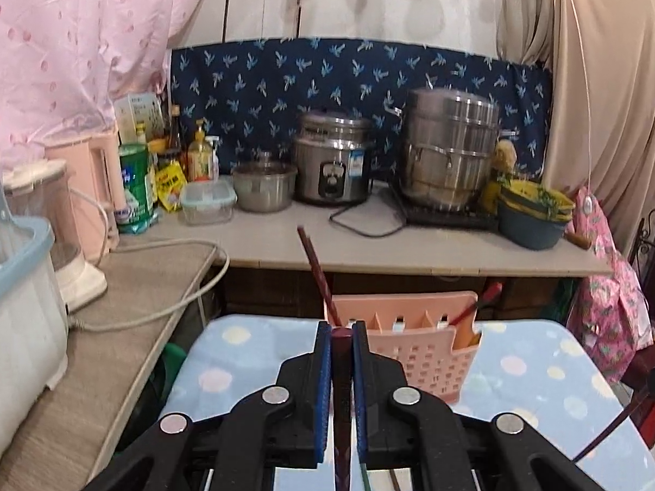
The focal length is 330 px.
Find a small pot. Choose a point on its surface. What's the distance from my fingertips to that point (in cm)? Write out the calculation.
Where the fingertips would meet: at (341, 330), depth: about 13.1 cm
Small pot: at (263, 183), depth: about 86.2 cm
Ahead = object depth - fingertip depth = 86.2 - 13.1 = 73.1 cm
Right of the fingertips: about -20.7 cm
Down from the fingertips: about -19.2 cm
Straight-line distance = sqrt(ahead^2 + right^2 + down^2) = sqrt(73.1^2 + (-20.7)^2 + (-19.2)^2) = 78.4 cm
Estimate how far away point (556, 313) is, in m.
0.943
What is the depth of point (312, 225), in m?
0.850
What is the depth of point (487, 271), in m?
0.708
